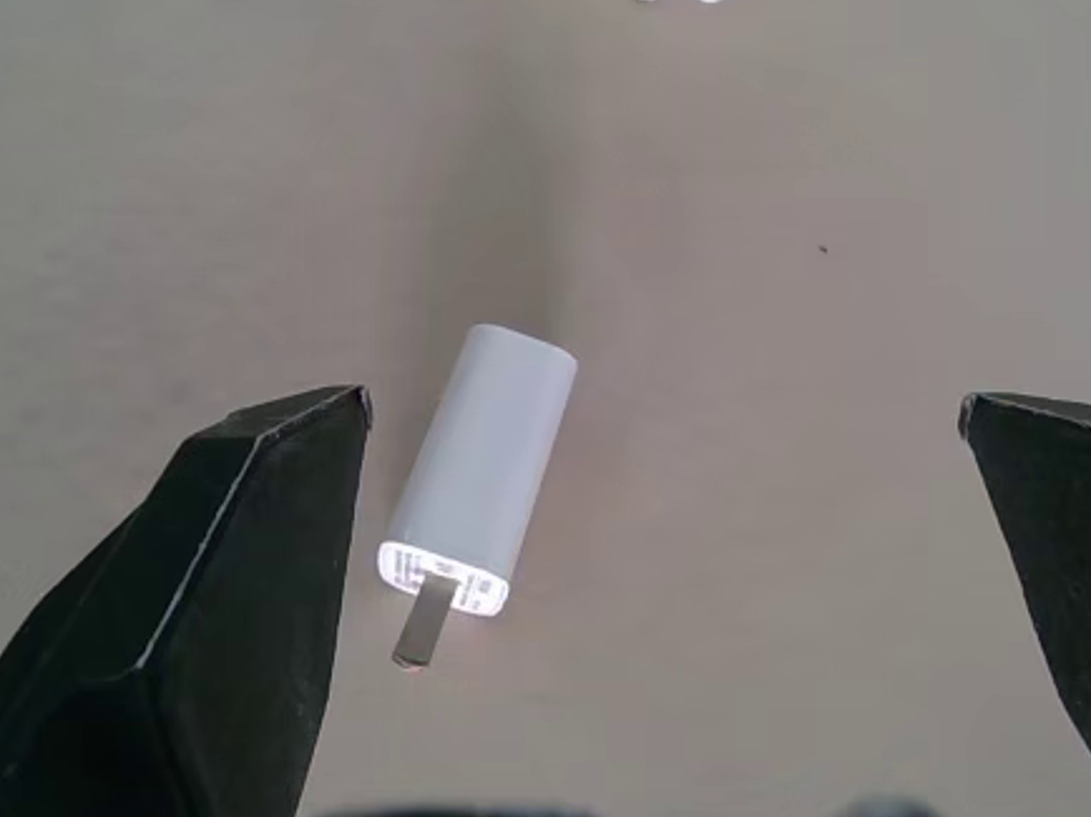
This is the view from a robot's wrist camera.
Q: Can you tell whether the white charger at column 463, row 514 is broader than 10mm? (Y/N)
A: Y
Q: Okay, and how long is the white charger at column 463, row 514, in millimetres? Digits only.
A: 69
